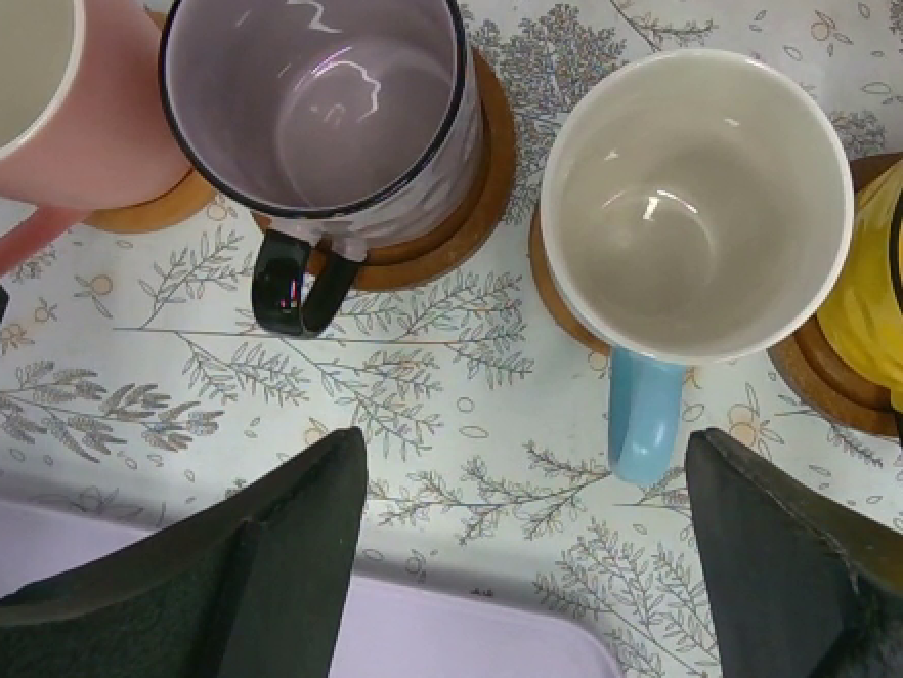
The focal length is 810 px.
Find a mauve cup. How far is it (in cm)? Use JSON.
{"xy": [320, 85], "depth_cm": 30.3}
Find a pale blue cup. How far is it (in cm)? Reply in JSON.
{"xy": [697, 195], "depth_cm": 29.7}
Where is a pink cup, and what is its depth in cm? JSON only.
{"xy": [11, 54], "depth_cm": 26.0}
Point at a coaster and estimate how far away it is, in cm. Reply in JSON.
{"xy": [830, 386], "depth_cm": 30.4}
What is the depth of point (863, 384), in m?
0.303
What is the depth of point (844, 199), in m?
0.206
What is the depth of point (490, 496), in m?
0.317
